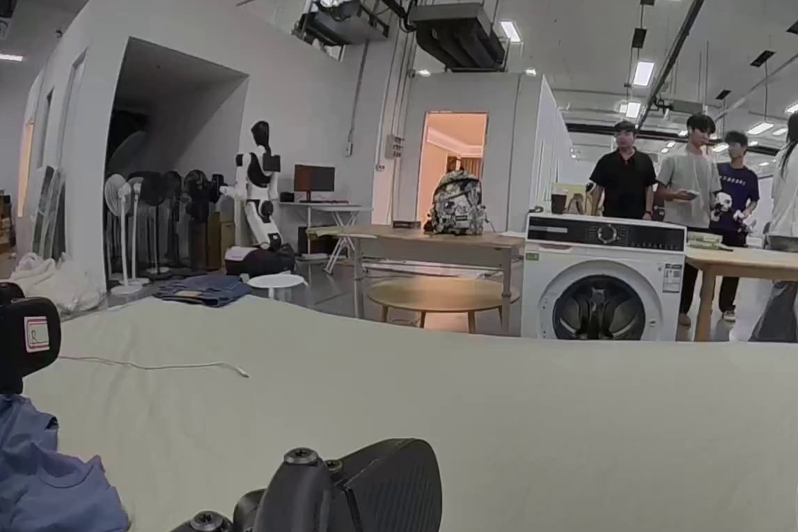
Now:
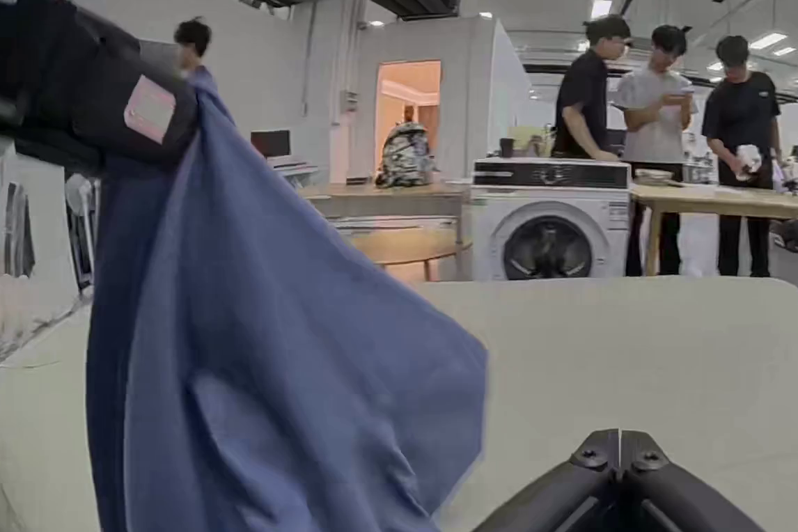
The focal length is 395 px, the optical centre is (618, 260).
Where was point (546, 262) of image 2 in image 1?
[593, 322]
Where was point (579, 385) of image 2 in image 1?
[661, 457]
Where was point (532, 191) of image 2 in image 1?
[587, 249]
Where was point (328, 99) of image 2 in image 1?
[374, 141]
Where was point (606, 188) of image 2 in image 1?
[662, 250]
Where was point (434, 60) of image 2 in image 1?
[479, 113]
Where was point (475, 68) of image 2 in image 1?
[520, 124]
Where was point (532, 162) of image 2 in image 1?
[587, 220]
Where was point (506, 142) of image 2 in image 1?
[558, 198]
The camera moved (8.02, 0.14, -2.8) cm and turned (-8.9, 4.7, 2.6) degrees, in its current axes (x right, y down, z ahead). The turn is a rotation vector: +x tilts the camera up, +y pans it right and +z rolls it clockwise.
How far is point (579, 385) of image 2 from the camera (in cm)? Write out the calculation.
In image 1: (661, 457)
Lens distortion: too large to triangulate
Estimated depth ≈ 53.4 cm
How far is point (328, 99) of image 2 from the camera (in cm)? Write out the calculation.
In image 1: (374, 141)
Lens distortion: too large to triangulate
Estimated depth ≈ 451.4 cm
